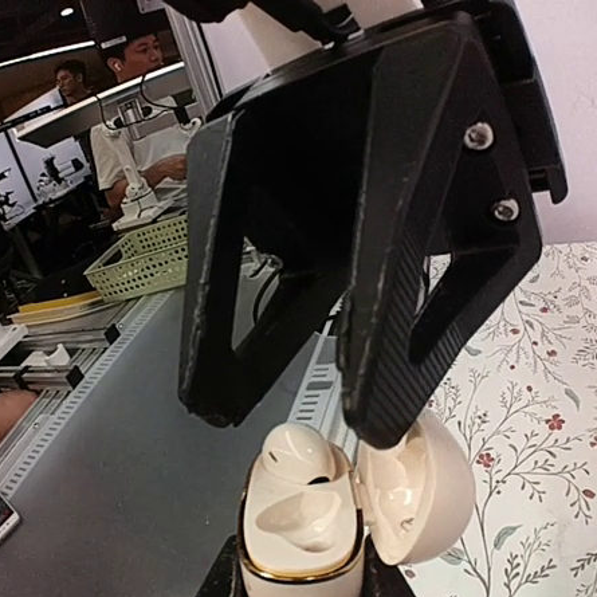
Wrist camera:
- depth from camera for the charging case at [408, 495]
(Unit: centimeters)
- 8.0 centimeters.
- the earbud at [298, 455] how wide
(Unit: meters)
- 0.014 meters.
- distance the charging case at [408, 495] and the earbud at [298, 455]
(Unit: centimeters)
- 2.3 centimeters.
